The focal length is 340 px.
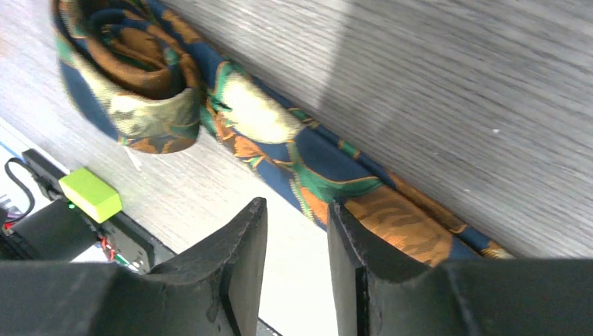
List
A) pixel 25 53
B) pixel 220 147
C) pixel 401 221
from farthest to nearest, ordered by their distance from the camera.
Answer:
pixel 25 53
pixel 220 147
pixel 401 221

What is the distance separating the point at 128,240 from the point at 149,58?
26.6cm

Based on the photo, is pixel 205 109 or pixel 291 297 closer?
pixel 205 109

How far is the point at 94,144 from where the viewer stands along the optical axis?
0.930 ft

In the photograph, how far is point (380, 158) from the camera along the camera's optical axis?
134 millimetres

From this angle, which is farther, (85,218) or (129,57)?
(85,218)

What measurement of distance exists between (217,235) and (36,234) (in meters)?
0.33

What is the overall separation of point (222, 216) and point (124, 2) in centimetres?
13.7

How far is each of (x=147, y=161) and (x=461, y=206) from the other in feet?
0.69

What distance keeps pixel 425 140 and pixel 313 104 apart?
46 mm

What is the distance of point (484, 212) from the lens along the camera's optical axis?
0.397 ft

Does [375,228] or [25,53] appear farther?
[25,53]

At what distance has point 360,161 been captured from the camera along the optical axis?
13.3 cm

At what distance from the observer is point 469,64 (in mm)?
98

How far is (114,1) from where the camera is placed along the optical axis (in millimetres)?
145

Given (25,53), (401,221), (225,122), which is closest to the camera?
(401,221)

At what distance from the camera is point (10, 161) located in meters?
0.43

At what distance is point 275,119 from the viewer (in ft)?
0.46

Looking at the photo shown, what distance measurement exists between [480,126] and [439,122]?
1.3 cm

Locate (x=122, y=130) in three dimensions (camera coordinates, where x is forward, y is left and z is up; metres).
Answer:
(0.136, 0.070, 0.015)

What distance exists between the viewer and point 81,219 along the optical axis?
0.36 metres

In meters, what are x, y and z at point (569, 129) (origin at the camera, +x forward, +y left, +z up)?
(0.093, -0.078, 0.011)

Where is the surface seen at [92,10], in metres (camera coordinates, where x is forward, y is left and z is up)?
(0.137, 0.084, 0.065)
